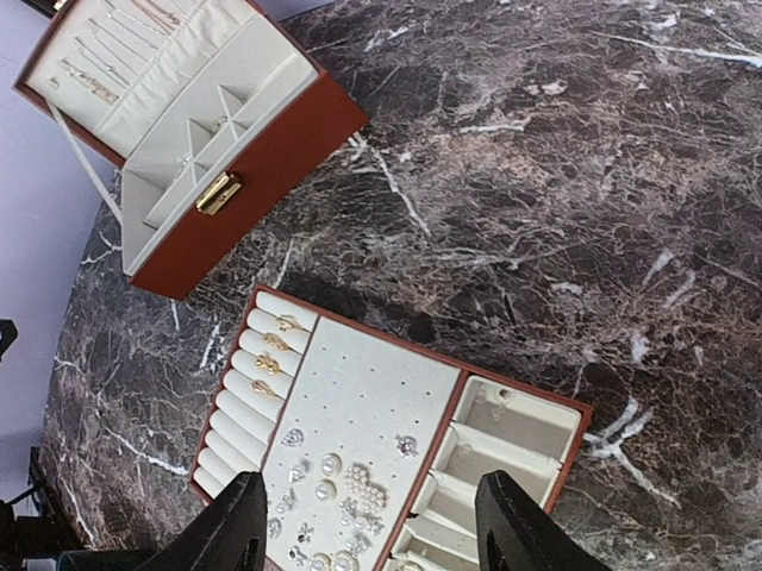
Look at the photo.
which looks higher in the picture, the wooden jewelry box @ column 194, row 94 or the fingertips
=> The wooden jewelry box @ column 194, row 94
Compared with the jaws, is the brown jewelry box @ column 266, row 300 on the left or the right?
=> Left
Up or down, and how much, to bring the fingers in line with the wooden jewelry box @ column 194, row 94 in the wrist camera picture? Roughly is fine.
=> 0.11m up
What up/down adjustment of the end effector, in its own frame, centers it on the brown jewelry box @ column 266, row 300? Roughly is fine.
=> 0.03m down
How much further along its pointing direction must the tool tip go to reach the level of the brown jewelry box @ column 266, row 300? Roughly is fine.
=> 0.17m
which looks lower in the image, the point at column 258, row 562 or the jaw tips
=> The point at column 258, row 562
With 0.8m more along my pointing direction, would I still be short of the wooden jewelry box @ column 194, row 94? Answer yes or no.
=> No
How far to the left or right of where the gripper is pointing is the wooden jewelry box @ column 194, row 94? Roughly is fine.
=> 0.18m to the left
